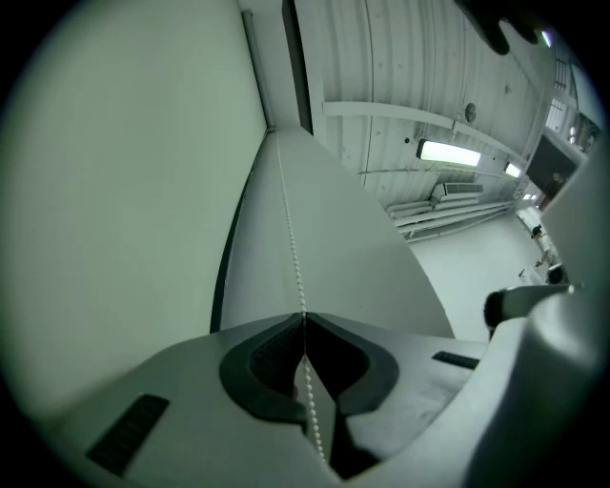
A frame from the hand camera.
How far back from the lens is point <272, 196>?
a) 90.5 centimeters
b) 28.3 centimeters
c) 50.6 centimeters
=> b)
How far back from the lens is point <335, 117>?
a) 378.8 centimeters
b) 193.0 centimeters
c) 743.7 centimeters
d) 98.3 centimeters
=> d)
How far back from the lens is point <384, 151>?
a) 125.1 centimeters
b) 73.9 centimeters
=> a)
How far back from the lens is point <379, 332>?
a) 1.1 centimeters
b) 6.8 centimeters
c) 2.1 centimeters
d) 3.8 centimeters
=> b)
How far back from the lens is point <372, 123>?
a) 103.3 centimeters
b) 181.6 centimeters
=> a)
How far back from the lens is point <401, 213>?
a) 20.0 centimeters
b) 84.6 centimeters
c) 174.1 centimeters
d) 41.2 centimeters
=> c)
